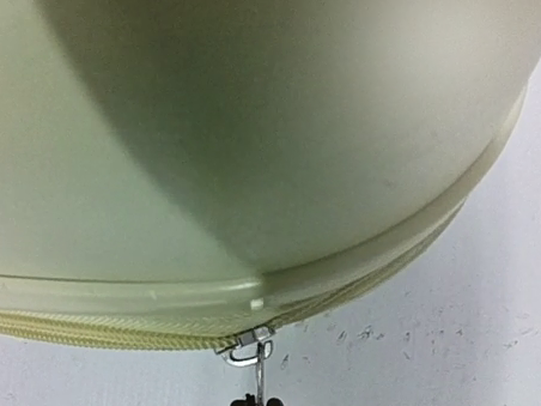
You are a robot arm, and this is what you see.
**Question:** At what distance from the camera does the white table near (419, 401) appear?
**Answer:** I'd say 7.1 inches.

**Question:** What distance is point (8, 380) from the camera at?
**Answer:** 8.1 inches.

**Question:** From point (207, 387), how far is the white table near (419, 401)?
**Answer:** The distance is about 4.3 inches.

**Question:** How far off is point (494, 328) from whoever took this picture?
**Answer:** It's about 7.4 inches away.

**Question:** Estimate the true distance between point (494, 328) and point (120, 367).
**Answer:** 8.0 inches

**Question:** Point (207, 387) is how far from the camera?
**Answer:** Estimated at 7.7 inches.

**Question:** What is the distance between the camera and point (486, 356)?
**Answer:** About 7.3 inches from the camera.

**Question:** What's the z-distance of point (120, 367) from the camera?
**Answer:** 8.0 inches.

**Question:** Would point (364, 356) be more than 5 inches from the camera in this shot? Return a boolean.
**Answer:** True

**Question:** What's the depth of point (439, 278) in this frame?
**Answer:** Looks like 7.9 inches.

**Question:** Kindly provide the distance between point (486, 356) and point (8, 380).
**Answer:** About 11.0 inches apart.

